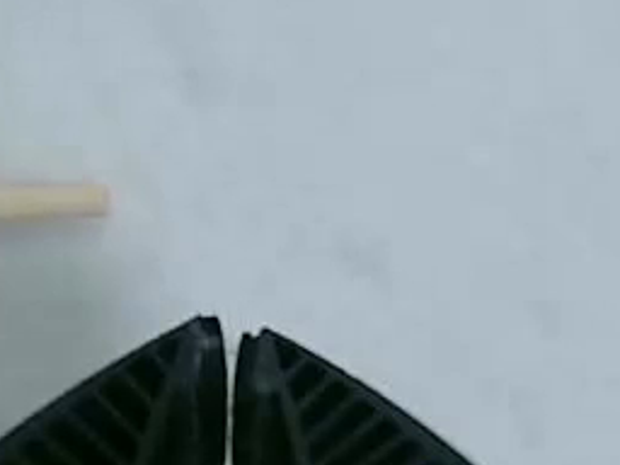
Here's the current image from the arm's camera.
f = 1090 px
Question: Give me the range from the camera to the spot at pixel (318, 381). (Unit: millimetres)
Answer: Around 125 mm.

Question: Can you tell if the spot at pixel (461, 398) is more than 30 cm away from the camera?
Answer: nope

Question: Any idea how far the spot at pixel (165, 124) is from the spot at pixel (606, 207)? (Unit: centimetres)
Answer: That's roughly 6.9 cm.

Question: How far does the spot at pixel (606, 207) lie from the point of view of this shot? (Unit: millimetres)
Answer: It's about 170 mm away.

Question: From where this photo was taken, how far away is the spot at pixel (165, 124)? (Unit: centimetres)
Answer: 16.7 cm or so.

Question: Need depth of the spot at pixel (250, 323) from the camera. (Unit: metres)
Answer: Somewhere near 0.170 m.

